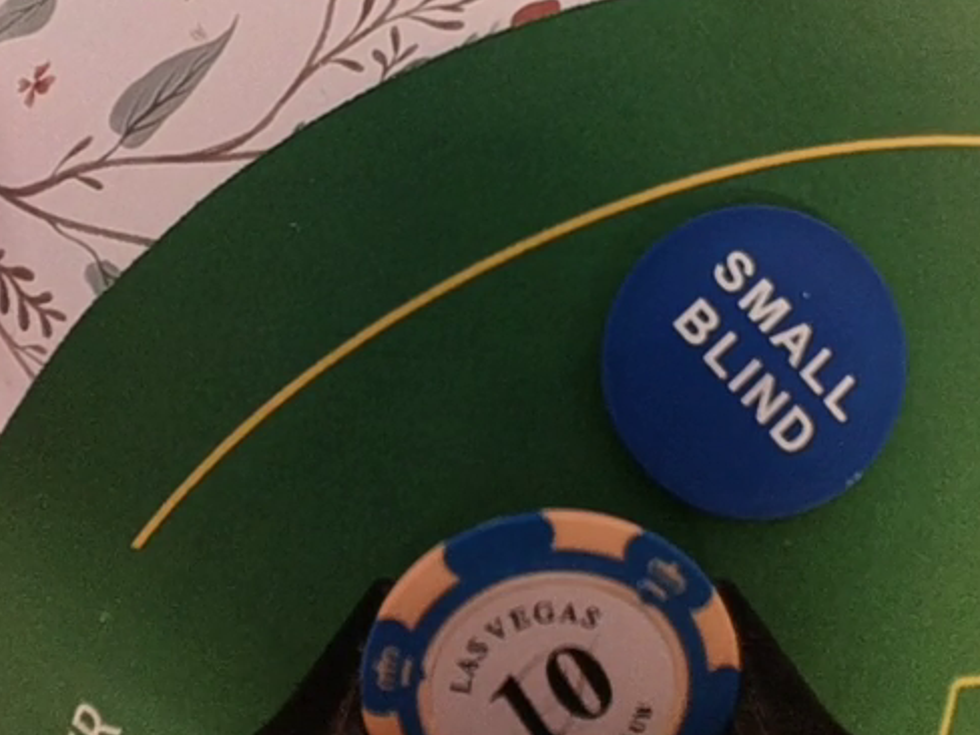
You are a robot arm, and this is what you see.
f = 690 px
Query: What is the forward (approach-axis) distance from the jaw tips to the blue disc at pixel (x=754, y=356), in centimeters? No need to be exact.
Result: 2 cm
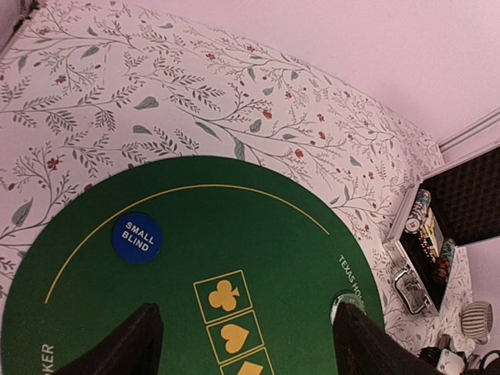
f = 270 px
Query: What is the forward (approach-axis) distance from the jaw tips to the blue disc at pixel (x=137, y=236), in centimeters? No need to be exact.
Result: 13 cm
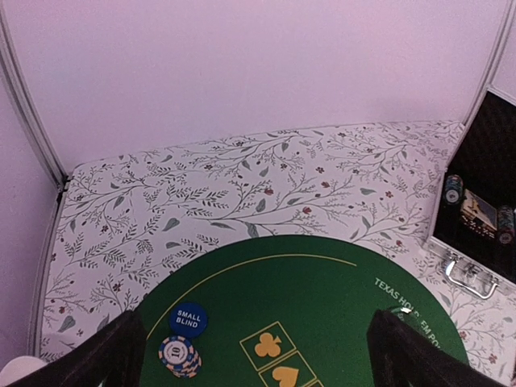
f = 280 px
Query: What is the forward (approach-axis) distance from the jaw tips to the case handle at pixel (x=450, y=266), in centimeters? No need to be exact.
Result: 21 cm
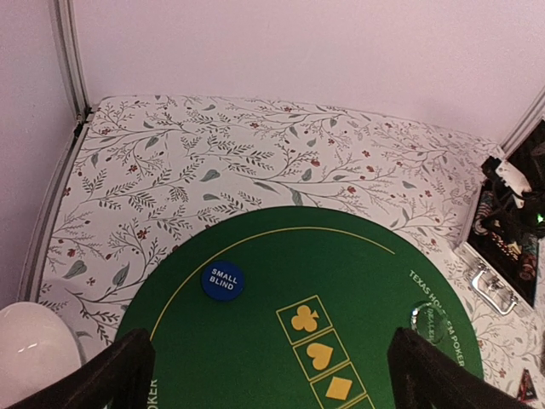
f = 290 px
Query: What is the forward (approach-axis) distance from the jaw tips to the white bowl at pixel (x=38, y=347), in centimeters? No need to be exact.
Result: 6 cm
